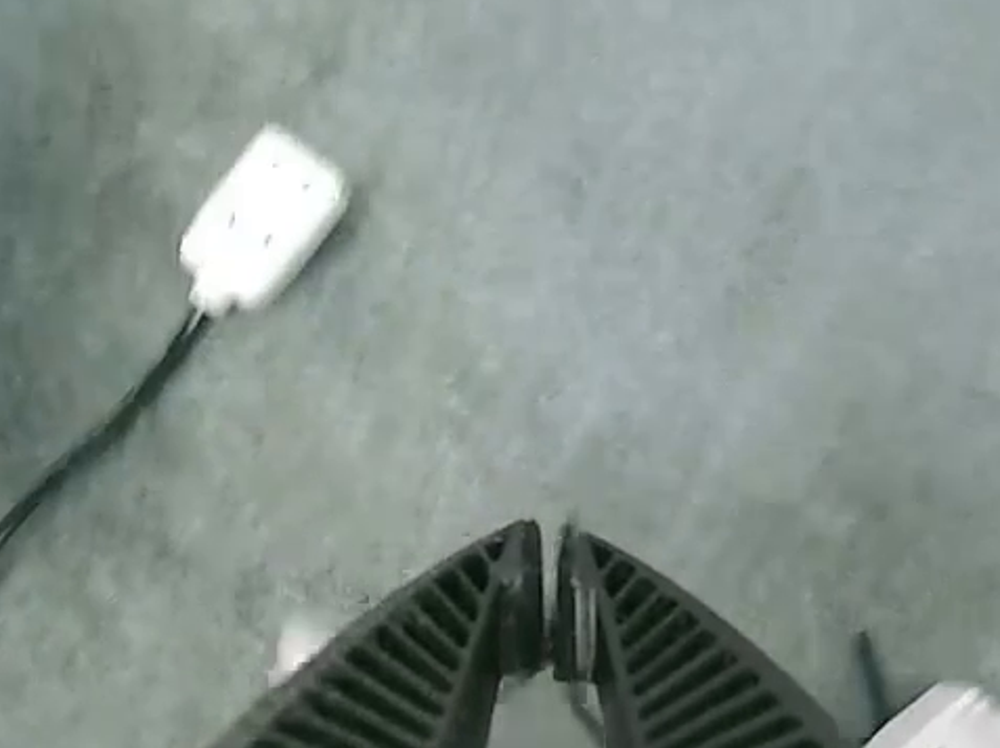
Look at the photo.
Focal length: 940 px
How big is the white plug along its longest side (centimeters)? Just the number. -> 6.1
